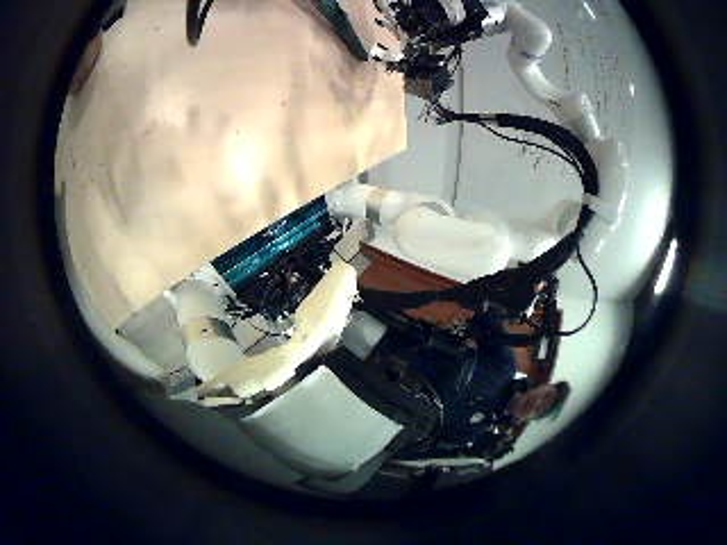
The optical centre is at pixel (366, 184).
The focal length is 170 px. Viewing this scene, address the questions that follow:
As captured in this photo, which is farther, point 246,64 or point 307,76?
point 307,76

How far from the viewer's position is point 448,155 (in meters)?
1.06

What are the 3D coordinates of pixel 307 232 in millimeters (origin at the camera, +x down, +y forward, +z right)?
(133, 447, -159)

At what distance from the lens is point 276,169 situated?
1.002 feet

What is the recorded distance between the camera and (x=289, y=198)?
1.124ft

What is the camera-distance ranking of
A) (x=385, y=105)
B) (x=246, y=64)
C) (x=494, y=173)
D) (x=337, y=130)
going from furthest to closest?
(x=494, y=173), (x=385, y=105), (x=337, y=130), (x=246, y=64)

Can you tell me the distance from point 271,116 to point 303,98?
0.08m

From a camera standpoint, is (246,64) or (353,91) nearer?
(246,64)

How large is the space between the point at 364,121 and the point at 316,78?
191 mm

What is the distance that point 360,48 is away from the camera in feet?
1.18

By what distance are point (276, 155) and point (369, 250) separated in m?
1.70

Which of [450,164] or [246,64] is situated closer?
[246,64]

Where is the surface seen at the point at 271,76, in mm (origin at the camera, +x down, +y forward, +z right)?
(-195, 253, -171)

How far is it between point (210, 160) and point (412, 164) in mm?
1213

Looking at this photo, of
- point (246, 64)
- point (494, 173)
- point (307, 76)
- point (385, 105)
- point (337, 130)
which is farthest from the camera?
point (494, 173)

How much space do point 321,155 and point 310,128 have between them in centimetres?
6.9

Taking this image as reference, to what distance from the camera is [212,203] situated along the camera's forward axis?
22.0cm

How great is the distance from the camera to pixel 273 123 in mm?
282

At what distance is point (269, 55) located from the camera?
0.773 feet

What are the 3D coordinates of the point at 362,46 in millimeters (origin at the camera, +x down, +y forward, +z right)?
(-339, 352, -9)

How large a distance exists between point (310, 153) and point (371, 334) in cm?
68.3

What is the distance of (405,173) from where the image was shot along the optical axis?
1.33 meters

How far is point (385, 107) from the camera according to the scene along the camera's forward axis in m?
0.55
